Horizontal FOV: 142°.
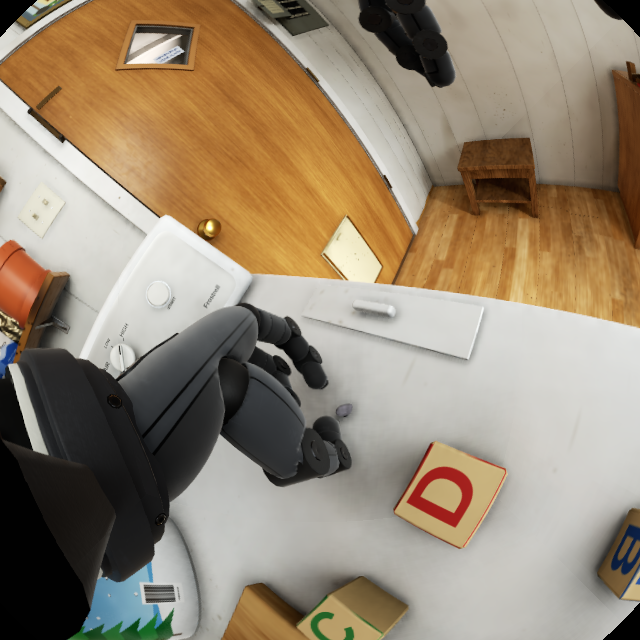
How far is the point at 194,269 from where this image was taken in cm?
33.3

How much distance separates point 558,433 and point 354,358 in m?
0.156

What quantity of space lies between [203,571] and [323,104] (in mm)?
1415

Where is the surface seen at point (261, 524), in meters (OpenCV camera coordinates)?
(-0.049, 0.170, 0.163)

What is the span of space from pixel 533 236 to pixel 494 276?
0.354 m

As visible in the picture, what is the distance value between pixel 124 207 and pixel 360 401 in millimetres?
734

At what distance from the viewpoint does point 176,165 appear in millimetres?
580

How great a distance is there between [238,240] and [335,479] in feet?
2.525

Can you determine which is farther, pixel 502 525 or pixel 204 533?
pixel 204 533

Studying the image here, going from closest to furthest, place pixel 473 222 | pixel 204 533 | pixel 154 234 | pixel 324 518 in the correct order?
pixel 324 518 → pixel 204 533 → pixel 154 234 → pixel 473 222

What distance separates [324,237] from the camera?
101.2cm

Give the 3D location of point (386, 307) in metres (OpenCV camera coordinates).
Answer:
(0.050, -0.009, 0.190)

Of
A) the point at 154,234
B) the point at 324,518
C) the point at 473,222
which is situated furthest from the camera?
the point at 473,222

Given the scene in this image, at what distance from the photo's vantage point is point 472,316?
153 mm

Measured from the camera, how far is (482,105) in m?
0.852

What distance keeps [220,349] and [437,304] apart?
15.2 cm

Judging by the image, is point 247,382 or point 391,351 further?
point 391,351

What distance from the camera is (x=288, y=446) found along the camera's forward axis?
3.41 inches

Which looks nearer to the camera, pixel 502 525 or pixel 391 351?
pixel 502 525

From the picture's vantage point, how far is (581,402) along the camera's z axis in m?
0.084

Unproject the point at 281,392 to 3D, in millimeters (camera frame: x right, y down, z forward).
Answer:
(-14, 27, 91)

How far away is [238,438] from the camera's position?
8.0cm

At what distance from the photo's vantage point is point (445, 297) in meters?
0.177
